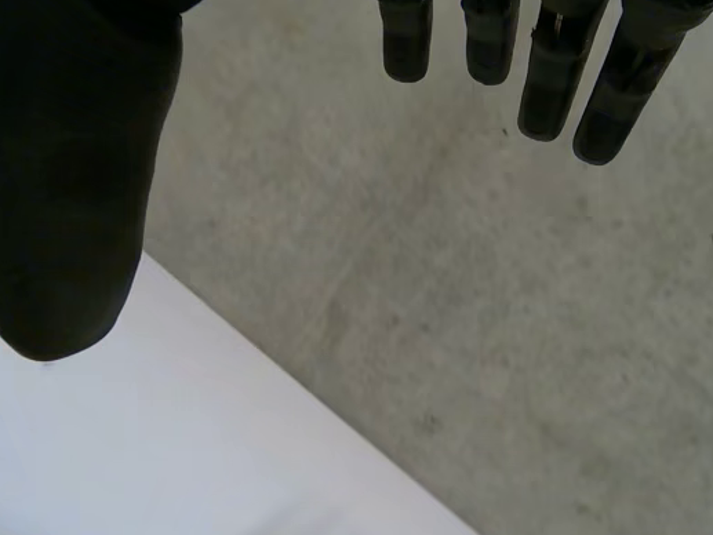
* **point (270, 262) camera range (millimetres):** 771
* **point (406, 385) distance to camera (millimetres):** 696
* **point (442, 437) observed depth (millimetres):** 677
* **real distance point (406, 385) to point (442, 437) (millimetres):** 79
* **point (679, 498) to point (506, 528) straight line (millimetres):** 198
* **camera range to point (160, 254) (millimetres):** 837
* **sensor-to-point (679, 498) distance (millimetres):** 578
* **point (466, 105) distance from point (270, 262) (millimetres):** 337
